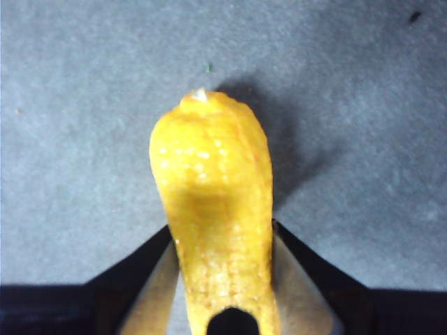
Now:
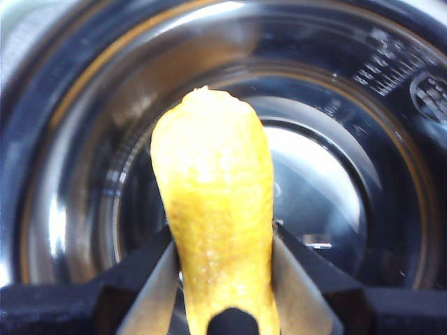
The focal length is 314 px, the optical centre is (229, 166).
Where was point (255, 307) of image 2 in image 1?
moved
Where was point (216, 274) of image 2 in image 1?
moved
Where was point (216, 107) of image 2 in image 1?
moved
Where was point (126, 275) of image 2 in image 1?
on the gripper
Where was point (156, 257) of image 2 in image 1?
on the gripper
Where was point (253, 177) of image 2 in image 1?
moved
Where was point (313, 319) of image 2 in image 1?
on the gripper
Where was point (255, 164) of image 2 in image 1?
moved
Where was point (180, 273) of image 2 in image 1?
moved
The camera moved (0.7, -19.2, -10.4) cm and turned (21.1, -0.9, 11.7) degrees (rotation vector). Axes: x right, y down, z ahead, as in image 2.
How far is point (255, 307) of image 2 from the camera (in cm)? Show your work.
Same point in image 1: it moved, so can't triangulate
Depth ≈ 10.4 cm
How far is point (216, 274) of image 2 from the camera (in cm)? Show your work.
Same point in image 1: it moved, so can't triangulate
Depth ≈ 10.2 cm
